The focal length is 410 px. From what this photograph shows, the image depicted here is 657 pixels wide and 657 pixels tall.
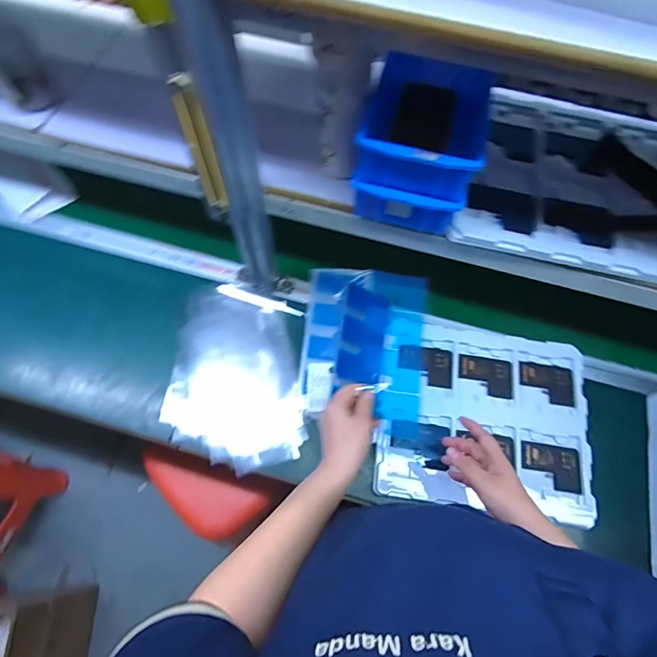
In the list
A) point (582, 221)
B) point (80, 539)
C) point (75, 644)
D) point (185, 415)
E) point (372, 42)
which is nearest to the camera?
point (372, 42)

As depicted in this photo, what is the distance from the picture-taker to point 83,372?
68.2 centimetres

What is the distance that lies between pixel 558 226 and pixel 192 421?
1.960ft

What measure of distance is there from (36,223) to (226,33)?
0.641 meters

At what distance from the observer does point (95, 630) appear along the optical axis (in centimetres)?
109.5

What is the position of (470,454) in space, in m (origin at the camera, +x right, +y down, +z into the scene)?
(0.192, 0.170, 0.551)

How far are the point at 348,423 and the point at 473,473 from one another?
0.533 ft

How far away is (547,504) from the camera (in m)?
0.594

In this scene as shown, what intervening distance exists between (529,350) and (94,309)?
0.765m

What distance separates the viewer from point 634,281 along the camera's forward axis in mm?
505

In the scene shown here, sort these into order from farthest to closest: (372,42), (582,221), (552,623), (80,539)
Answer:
(80,539) > (582,221) > (372,42) > (552,623)

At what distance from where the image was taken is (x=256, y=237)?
606mm

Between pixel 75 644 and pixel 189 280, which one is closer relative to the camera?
pixel 189 280

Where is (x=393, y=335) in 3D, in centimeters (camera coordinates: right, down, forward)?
(11.0, 1.2, 68.8)

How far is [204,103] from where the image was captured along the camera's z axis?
1.188ft

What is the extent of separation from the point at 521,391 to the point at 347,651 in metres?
0.556

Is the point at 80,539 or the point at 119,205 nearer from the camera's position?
the point at 119,205

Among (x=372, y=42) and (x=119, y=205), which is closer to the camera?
(x=372, y=42)

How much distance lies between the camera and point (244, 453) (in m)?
0.632

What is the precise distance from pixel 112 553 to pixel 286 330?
990 millimetres

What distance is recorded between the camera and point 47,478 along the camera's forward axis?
1.154m

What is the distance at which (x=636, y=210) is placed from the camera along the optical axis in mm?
541

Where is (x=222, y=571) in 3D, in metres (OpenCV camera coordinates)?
(-0.092, 0.211, 0.354)
